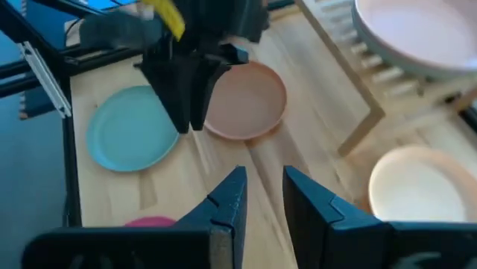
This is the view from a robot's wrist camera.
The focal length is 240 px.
TCP to the brown plate at (250,101) along tool axis - 0.402 meters
